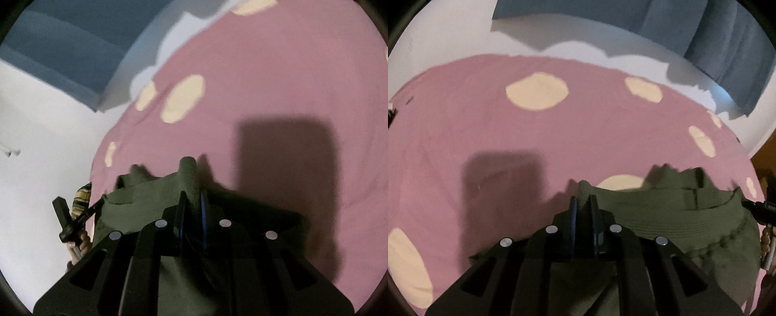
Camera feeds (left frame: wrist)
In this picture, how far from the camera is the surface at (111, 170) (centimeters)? 38.8
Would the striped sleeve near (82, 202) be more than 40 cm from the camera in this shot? yes
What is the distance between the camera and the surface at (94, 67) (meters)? 0.415
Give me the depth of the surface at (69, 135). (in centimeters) 90.5
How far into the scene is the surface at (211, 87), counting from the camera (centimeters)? 16.2
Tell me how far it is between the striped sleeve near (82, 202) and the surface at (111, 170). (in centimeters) 52.5
